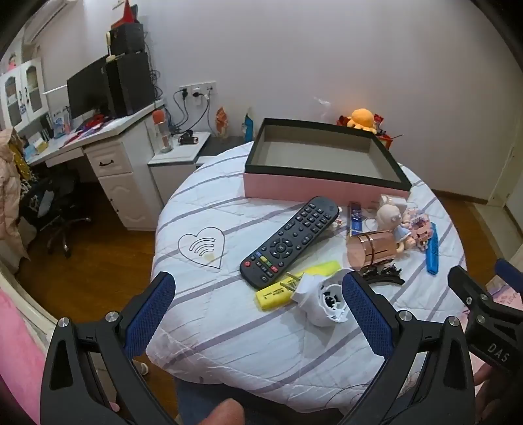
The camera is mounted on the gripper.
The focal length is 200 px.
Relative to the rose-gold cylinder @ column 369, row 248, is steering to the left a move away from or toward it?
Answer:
away from
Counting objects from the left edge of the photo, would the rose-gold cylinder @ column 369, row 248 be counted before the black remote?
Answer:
no
